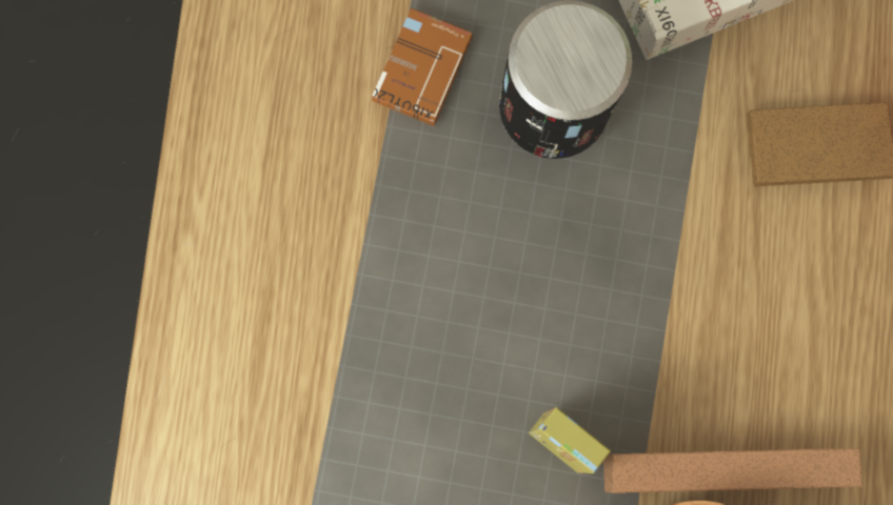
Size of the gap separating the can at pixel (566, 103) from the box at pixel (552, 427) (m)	0.169 meters
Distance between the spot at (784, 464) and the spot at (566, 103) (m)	0.260 meters
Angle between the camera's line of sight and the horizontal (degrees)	81°
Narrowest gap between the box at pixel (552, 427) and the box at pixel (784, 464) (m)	0.006 meters
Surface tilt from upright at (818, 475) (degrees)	90°
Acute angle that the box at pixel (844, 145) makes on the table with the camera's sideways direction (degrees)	4°
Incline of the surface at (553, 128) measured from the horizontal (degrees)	90°
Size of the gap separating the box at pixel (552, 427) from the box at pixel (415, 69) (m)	0.204 meters
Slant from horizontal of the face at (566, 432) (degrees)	0°
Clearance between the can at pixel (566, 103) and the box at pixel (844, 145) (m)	0.093 meters
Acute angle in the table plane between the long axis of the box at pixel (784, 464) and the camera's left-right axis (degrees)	1°
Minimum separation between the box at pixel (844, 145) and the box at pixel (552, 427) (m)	0.207 meters
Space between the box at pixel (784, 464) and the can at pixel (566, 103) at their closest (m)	0.197 meters
